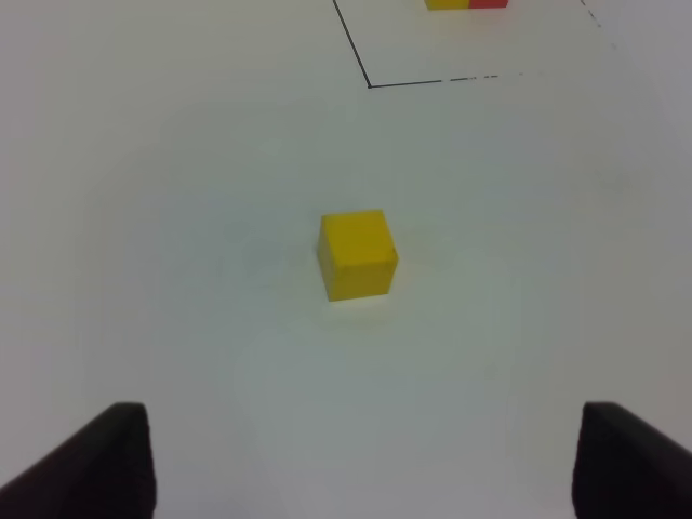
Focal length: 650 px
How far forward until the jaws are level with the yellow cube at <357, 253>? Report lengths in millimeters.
About 231 millimeters

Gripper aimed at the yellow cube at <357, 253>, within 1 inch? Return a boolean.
False

